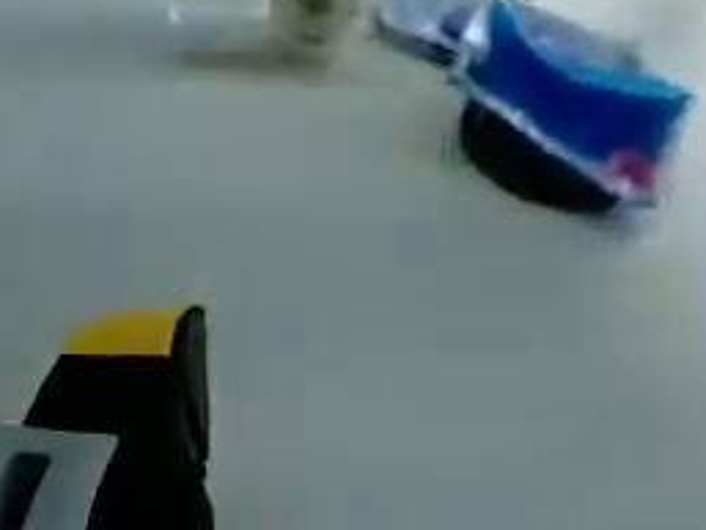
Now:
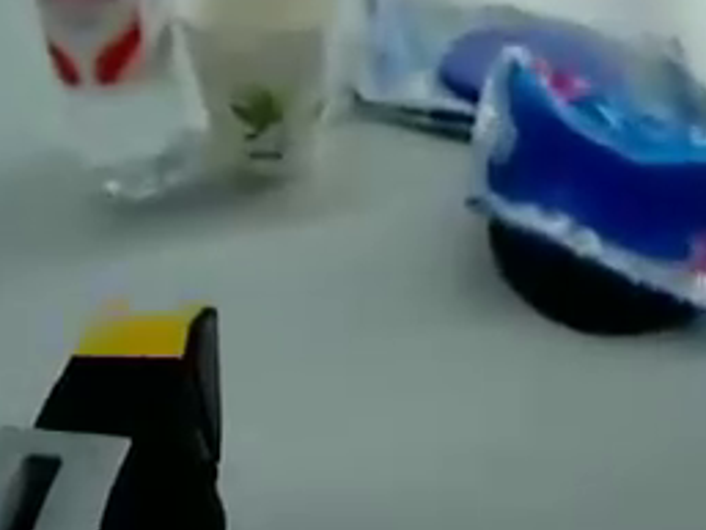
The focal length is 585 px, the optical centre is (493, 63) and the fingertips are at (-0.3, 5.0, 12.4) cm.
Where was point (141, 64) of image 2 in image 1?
out of view
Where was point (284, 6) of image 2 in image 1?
out of view
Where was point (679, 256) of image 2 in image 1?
[600, 158]
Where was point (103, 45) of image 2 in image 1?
out of view
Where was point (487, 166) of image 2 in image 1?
[468, 63]
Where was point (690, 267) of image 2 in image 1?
[608, 170]
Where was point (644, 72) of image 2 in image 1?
[603, 53]
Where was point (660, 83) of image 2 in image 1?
[615, 65]
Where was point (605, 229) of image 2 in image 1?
[549, 126]
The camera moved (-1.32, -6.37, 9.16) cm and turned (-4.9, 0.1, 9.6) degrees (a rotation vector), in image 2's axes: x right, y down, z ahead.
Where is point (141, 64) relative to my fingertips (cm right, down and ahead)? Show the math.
Same point in image 1: out of view, so can't triangulate
Depth ~ 19.0 cm
Right of the camera ~ -13.1 cm
Down from the camera ~ 0.0 cm
Offset = (right, down, depth) - fingertips = (-13.1, 0.0, 19.0) - (-0.3, 5.0, 12.4) = (-12.8, -5.0, 6.6) cm
Between the fingers? no
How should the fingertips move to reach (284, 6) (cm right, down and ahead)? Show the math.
Same point in image 1: out of view, so can't triangulate
Depth ~ 24.3 cm
Right of the camera ~ -9.1 cm
Down from the camera ~ -2.5 cm
Offset = (right, down, depth) - fingertips = (-9.1, -2.5, 24.3) - (-0.3, 5.0, 12.4) = (-8.8, -7.5, 11.9) cm
Between the fingers? no
